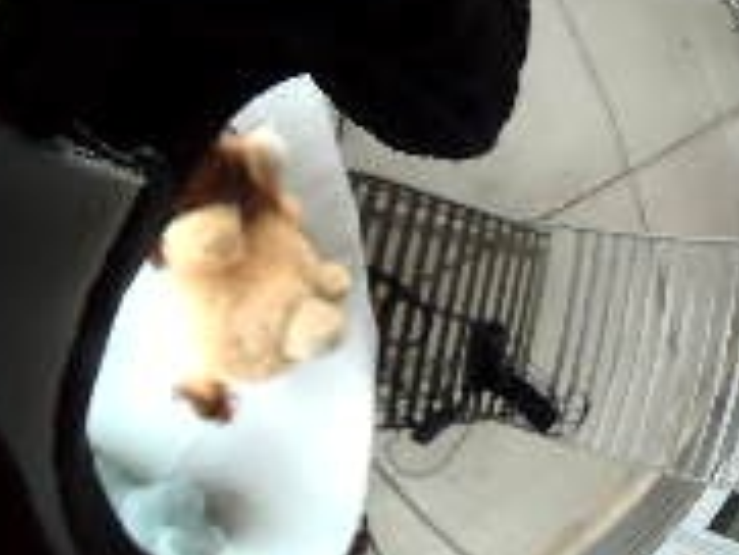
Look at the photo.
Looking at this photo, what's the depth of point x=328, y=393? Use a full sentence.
Relative to the camera, point x=328, y=393 sits at a depth of 19.5 cm.
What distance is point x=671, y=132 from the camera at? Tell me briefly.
From the lens, point x=671, y=132 is about 106.2 cm away.
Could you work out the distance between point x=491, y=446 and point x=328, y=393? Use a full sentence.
Measured point to point, point x=491, y=446 and point x=328, y=393 are 123.8 cm apart.
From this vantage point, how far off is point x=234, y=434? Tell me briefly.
The image puts point x=234, y=434 at a depth of 19.4 cm.
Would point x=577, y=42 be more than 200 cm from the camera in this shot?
No.
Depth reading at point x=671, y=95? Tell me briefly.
The camera is separated from point x=671, y=95 by 104.1 cm.
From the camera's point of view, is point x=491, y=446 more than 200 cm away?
No.
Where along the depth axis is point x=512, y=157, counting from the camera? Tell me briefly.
Measured from the camera, point x=512, y=157 is 96.5 cm away.
